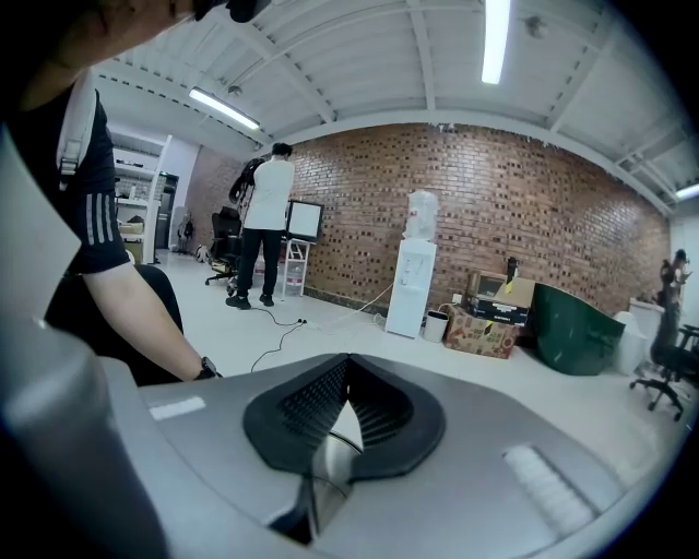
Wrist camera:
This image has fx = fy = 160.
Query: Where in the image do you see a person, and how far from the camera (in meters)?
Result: (x=267, y=217), 1.37 m
